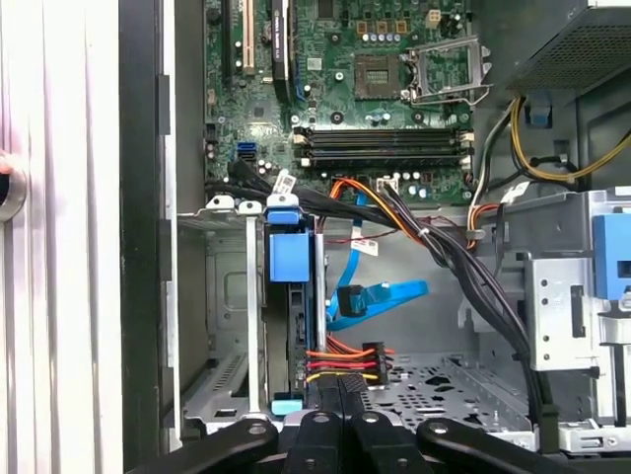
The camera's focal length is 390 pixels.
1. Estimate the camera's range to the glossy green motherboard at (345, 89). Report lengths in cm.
I'd estimate 35.9cm.
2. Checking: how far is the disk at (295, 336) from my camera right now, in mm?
Close to 218mm.
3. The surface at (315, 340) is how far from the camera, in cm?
Close to 22.5cm.
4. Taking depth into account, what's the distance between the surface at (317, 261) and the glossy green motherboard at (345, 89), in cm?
The distance is about 20.4cm.
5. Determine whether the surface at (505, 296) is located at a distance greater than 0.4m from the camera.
no
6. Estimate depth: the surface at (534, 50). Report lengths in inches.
Close to 10.7in.
